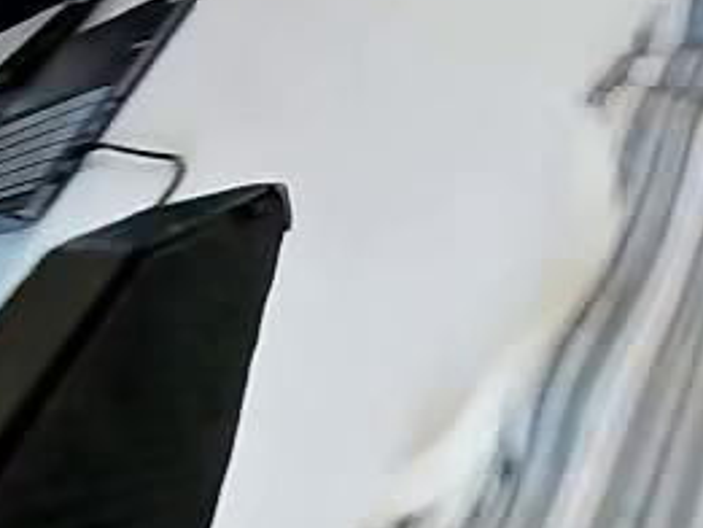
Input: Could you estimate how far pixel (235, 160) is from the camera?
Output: Roughly 52.0 centimetres
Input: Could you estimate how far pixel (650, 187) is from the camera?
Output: Roughly 26.5 centimetres
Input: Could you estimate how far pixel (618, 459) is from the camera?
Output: Roughly 22.3 centimetres
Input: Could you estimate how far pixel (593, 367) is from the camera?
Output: Roughly 24.4 centimetres
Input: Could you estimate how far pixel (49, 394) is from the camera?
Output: Roughly 6.6 centimetres
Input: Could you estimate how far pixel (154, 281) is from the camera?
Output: Roughly 7.7 centimetres
